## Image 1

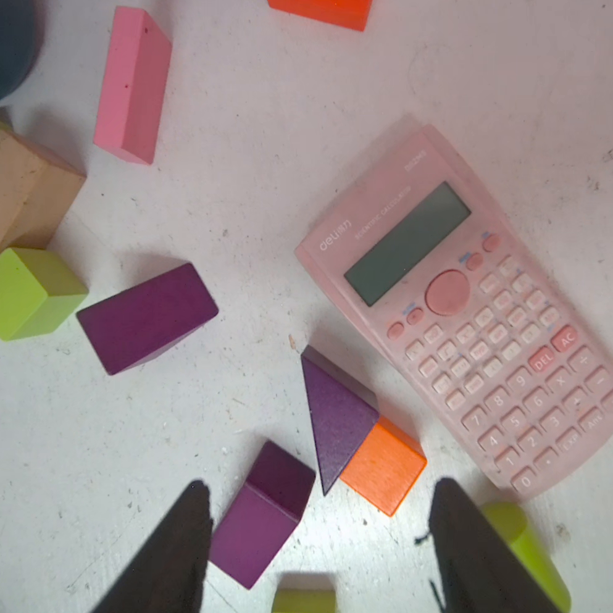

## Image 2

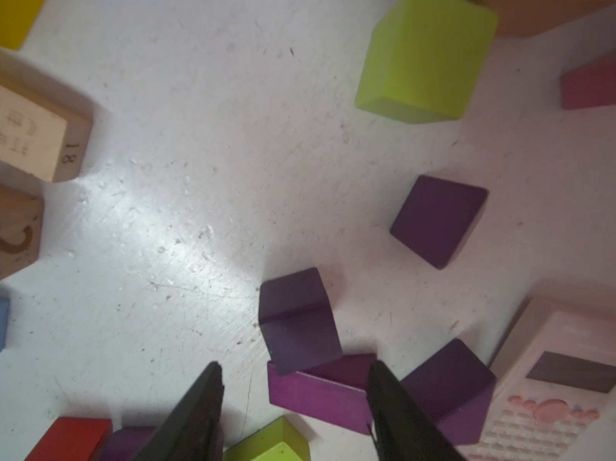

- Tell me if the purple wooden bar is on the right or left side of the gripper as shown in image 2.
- Right.
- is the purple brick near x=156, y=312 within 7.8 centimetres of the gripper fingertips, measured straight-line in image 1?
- No.
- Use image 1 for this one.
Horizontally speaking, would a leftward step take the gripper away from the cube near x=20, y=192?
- No.
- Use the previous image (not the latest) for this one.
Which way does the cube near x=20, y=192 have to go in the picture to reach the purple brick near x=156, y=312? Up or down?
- Down.
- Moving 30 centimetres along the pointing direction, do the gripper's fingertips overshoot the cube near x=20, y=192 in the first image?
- Yes.
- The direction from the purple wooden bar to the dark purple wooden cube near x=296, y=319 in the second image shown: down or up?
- Up.
